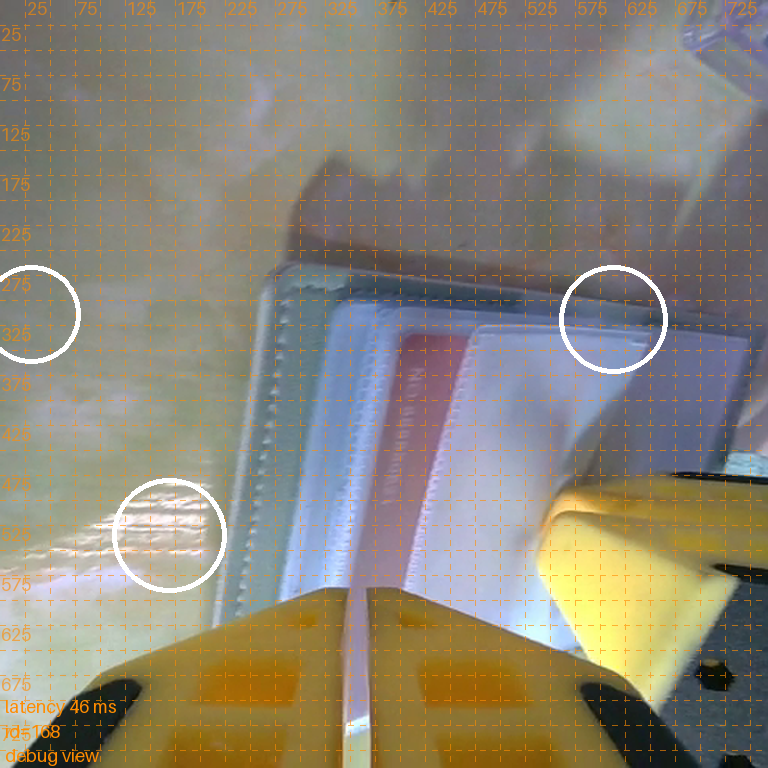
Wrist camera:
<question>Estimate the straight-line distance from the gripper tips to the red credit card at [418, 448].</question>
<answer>3.4 cm from the fingertips.</answer>
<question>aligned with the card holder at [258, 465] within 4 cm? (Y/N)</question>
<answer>Y</answer>
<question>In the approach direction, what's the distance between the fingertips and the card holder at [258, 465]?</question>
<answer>About 2.1 cm.</answer>
